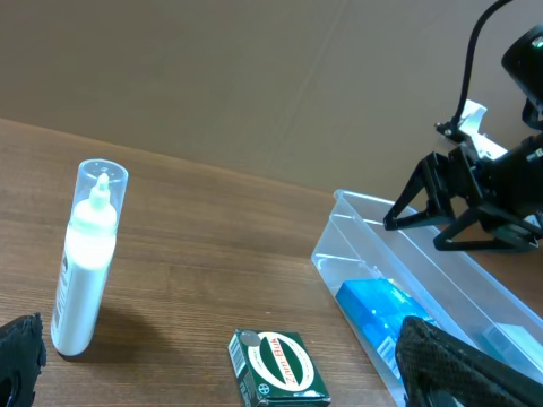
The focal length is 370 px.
Prompt: wrist camera: gripper needs up or down to point at the green box at <273, 366>?
Options: up | down
Response: down

Prompt: How far is the green box at <273, 366> displaced sideways from the gripper fingers?
Options: 39 mm left | 39 mm right
Response: 39 mm right

Prompt: Could you estimate how far the bottle at <89, 244> is from the fingertips of the gripper?
Options: 301 mm | 621 mm | 146 mm
Response: 146 mm

